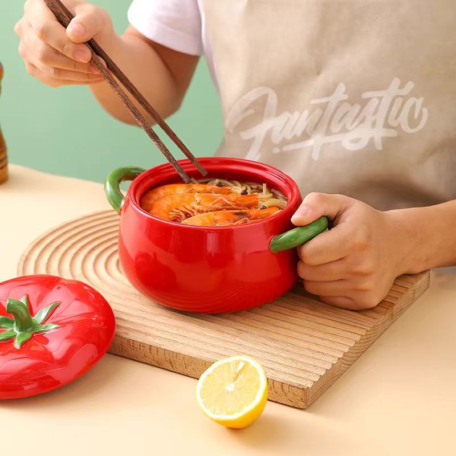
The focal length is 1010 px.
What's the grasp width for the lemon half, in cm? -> 5.3 centimetres
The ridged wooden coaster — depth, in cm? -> 82.4 centimetres
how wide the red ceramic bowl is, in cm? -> 14.8 centimetres
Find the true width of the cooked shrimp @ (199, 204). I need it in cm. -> 1.7 centimetres
